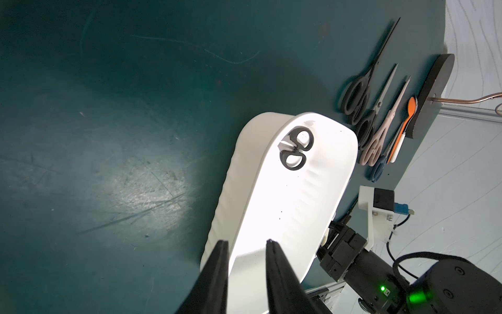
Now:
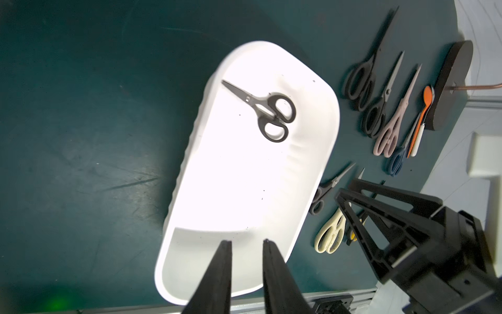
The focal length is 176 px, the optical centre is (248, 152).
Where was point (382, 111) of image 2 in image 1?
[372, 124]
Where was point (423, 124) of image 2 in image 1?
[404, 133]
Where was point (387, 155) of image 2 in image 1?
[371, 164]
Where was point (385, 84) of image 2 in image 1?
[377, 96]
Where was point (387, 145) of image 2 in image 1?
[372, 155]
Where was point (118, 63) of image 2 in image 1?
[75, 82]
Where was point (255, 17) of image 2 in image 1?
[255, 25]
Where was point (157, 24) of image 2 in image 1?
[131, 31]
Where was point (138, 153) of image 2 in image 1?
[108, 191]
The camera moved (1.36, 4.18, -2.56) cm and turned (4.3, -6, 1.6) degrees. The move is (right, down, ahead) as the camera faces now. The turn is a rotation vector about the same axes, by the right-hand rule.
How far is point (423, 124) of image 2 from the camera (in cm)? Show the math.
In image 1: (404, 133)
Lens distortion: small
With the camera's turn undone = (404, 133) rotated by (-4.3, 6, -1.6) degrees = (439, 140)
Shift in x = 439 - 423 = 16 px
Pixels from centre = 439 - 248 = 191 px
Depth = (focal length * move right - pixels from centre * move ahead) / shift = (176 * 1.36 - 191 * (-2.56)) / 16 = (239.36 - (-488.96)) / 16 = 728.32 / 16 = 45.5 cm
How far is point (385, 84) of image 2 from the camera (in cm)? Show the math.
In image 1: (377, 96)
Lens distortion: small
With the camera's turn undone = (377, 96) rotated by (-4.3, 6, -1.6) degrees = (403, 102)
Shift in x = 403 - 385 = 18 px
Pixels from centre = 403 - 248 = 155 px
Depth = (focal length * move right - pixels from centre * move ahead) / shift = (176 * 1.36 - 155 * (-2.56)) / 18 = (239.36 - (-396.8)) / 18 = 636.16 / 18 = 35.3 cm
